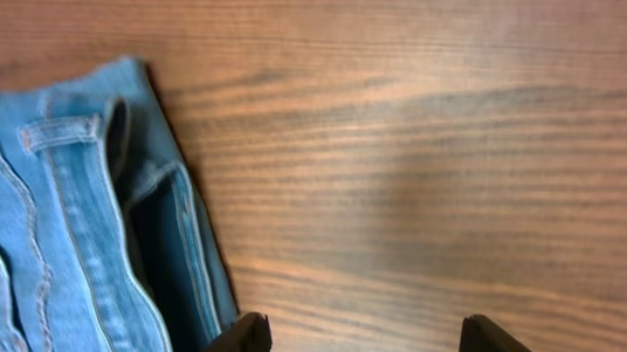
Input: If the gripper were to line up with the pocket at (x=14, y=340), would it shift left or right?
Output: Left
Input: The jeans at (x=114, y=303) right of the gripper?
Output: No
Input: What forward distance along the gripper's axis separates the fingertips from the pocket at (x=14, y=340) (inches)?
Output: ~5.5 inches
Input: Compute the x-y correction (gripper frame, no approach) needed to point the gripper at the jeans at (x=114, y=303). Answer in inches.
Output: 6.1 inches left, 3.4 inches down
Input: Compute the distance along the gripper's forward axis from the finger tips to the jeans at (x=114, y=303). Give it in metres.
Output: ~0.111 metres
